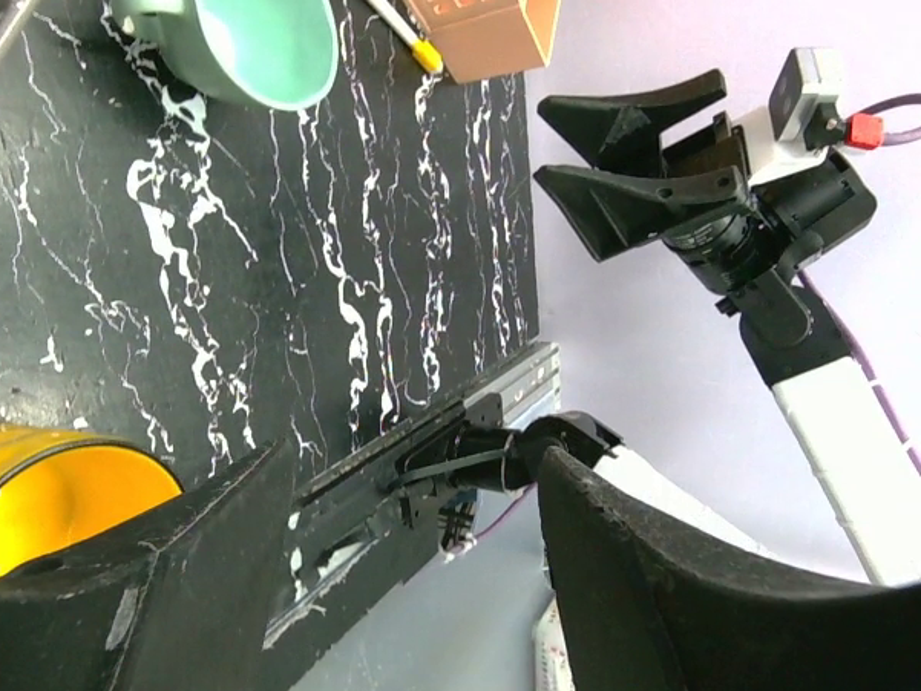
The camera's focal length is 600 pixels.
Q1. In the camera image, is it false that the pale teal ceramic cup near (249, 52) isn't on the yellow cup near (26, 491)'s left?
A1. no

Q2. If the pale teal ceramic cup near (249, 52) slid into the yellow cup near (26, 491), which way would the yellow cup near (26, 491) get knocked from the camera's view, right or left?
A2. left

